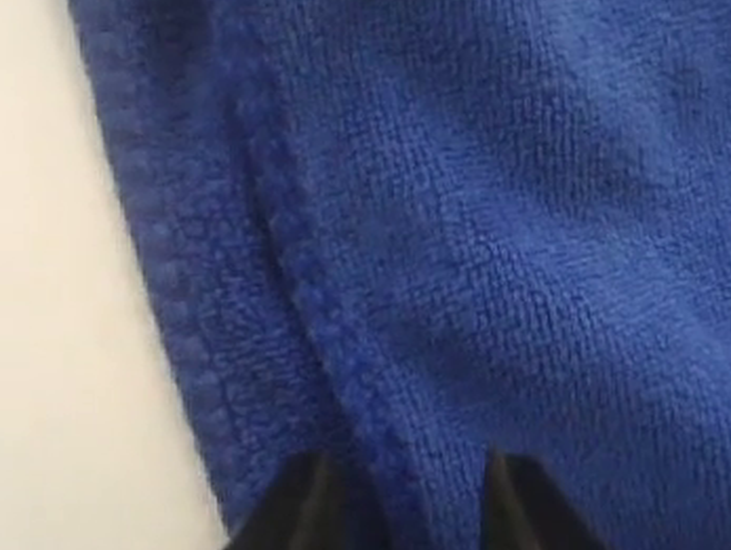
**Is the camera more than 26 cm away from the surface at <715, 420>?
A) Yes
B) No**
B

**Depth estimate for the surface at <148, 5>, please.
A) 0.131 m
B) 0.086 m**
A

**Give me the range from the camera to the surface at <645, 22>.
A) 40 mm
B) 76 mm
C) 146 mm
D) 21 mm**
C

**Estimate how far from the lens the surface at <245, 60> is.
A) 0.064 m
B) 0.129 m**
B

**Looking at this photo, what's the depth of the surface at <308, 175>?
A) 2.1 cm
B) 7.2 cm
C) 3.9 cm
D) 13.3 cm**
D

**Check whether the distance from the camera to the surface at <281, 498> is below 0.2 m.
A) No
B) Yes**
B

